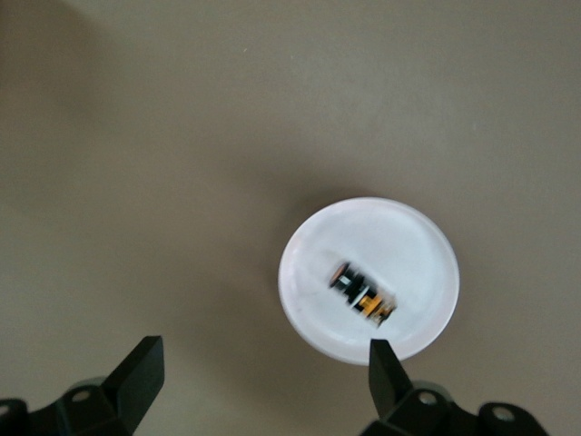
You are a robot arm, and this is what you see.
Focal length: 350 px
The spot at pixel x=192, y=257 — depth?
around 41.1 cm
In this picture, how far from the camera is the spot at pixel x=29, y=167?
around 42.6 cm
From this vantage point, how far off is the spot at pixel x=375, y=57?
around 33.7 cm
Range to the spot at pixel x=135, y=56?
around 37.7 cm
